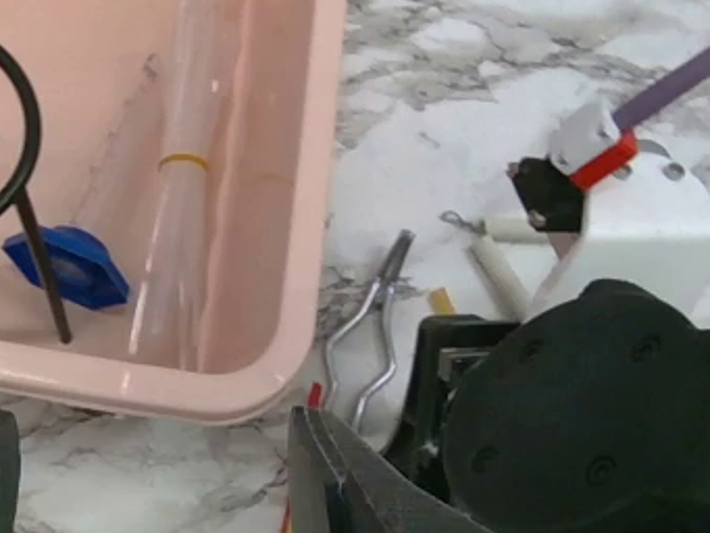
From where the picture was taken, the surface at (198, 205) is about 37.9 centimetres away.
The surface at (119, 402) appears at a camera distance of 24.3 centimetres.
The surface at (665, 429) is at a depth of 17.0 centimetres.
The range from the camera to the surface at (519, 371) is 20.4 centimetres.
